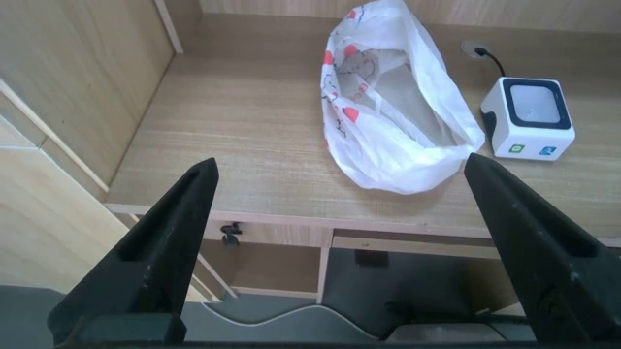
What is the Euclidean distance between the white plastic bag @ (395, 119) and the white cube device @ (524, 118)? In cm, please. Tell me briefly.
Roughly 18.1 cm in a straight line.
